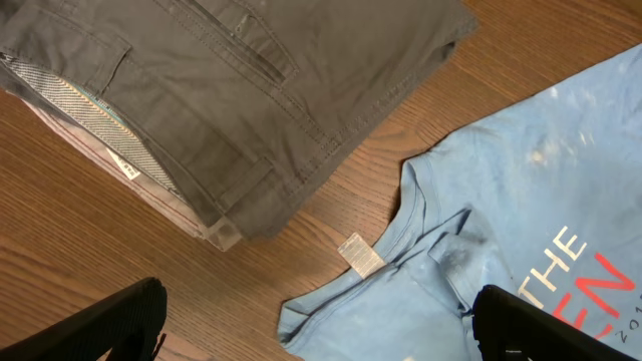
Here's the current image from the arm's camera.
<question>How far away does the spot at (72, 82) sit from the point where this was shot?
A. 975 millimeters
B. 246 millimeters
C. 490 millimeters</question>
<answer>B.</answer>
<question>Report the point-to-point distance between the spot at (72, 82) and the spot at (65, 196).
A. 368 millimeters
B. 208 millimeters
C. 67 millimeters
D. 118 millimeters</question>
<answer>D.</answer>
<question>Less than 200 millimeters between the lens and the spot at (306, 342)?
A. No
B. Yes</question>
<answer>A.</answer>
